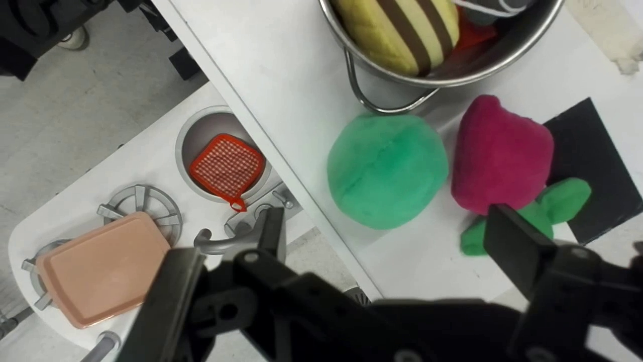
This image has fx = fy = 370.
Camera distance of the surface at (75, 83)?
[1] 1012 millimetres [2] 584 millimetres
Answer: [1]
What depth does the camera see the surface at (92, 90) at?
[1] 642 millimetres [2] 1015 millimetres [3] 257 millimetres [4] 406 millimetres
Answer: [2]
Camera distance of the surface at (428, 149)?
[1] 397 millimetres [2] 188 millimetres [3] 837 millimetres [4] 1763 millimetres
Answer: [2]
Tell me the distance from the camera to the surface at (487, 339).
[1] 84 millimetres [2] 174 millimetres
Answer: [1]
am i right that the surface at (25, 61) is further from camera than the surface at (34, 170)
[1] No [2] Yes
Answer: [1]
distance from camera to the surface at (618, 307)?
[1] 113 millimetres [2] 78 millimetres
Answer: [1]
